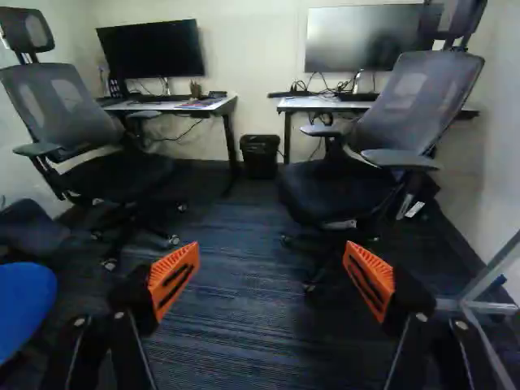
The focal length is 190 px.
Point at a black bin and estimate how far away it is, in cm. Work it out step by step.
Location: (258, 149)
Opposite edges: (260, 135), (260, 179)
Apparent size = 179 - 135 = 44 px
True size ≈ 42.3 cm
Distance = focal length · true size / apparent size = 190 · 42.3 / 44 = 182.7 cm
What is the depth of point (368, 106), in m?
1.265
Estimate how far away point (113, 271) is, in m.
1.151
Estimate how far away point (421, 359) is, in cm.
8.3
